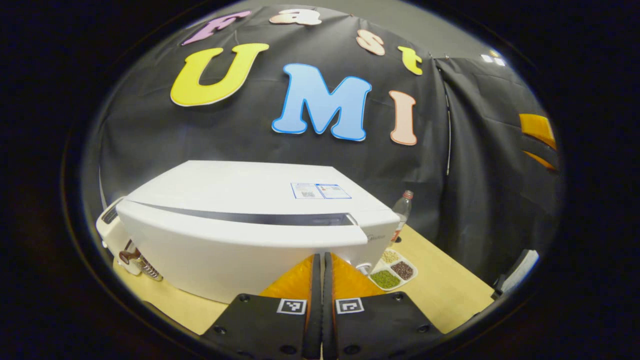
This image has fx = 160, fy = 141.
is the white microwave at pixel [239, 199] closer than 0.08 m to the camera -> nope
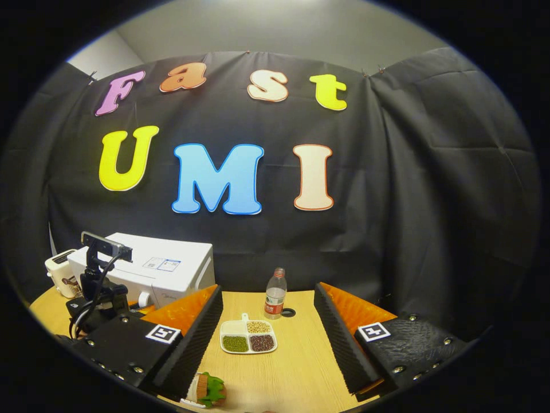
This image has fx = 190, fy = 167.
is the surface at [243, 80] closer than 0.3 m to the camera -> nope
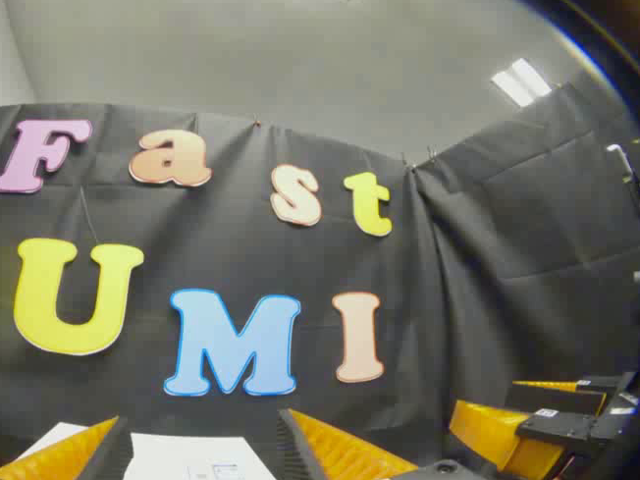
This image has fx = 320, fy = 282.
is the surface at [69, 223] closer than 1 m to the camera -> yep
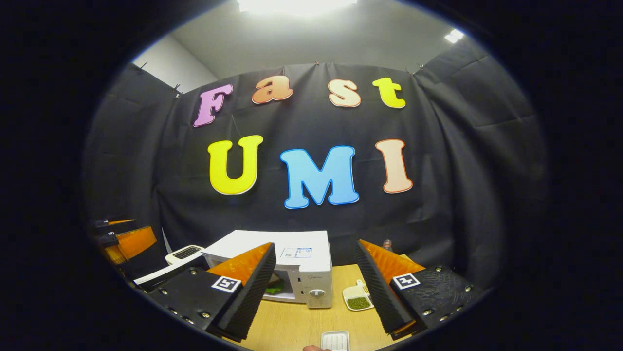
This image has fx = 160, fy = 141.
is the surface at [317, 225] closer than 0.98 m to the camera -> yep
